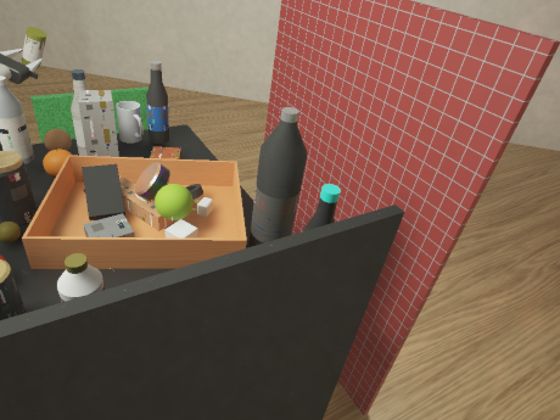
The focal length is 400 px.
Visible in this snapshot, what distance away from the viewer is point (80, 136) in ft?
3.296

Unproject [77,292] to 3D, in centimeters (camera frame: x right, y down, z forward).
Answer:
(-29.8, 12.1, 57.4)

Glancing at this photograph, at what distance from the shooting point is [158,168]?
838mm

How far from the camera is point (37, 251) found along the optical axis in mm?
705

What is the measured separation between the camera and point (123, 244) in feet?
2.379

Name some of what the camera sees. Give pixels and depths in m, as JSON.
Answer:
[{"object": "box", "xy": [102, 191], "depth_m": 0.842}, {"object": "bottle", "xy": [278, 180], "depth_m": 0.729}, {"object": "can", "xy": [152, 180], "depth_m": 0.824}]

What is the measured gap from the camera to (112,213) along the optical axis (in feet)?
2.731

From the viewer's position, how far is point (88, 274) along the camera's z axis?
0.583m

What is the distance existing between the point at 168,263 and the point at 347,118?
0.637m

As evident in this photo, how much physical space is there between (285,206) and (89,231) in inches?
15.62

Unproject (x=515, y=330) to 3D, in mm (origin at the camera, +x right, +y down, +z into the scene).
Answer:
(1000, 513, 1775)

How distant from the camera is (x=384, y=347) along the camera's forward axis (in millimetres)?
1199

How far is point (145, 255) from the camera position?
2.456 ft

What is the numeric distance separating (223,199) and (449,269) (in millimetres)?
1469
